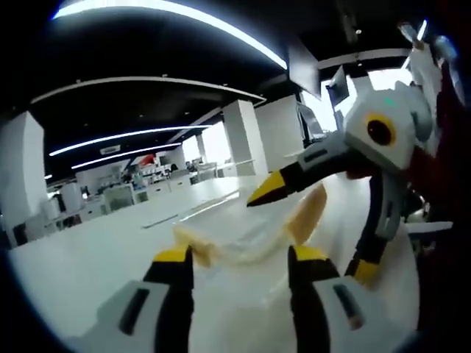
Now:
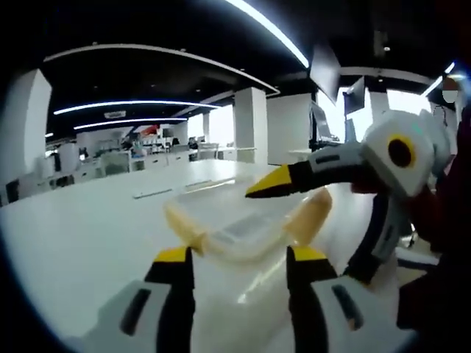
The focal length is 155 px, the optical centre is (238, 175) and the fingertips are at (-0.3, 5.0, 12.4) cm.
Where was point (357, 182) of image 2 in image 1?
[350, 169]
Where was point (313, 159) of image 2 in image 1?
[301, 158]
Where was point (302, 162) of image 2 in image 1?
[292, 164]
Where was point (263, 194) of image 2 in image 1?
[262, 201]
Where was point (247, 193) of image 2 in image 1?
[248, 203]
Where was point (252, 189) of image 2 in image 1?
[251, 198]
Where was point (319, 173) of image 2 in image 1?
[310, 170]
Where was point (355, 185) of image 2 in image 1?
[349, 172]
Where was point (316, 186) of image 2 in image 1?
[311, 182]
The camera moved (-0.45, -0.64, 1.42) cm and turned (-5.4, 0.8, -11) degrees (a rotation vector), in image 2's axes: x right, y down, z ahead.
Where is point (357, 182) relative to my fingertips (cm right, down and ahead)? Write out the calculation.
Same point in image 1: (350, 169)
Lens distortion: too large to triangulate
Estimated depth ≈ 13.0 cm
Right of the camera ≈ 12.8 cm
Down from the camera ≈ 0.8 cm
Offset = (right, down, depth) - fingertips = (12.8, 0.8, 13.0) - (-0.3, 5.0, 12.4) = (13.1, -4.2, 0.6) cm
Between the fingers? no
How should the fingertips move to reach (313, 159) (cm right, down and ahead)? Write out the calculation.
Same point in image 1: (301, 158)
Lens distortion: too large to triangulate
Estimated depth ≈ 14.0 cm
Right of the camera ≈ 7.4 cm
Down from the camera ≈ -1.6 cm
Offset = (right, down, depth) - fingertips = (7.4, -1.6, 14.0) - (-0.3, 5.0, 12.4) = (7.7, -6.6, 1.6) cm
Between the fingers? no
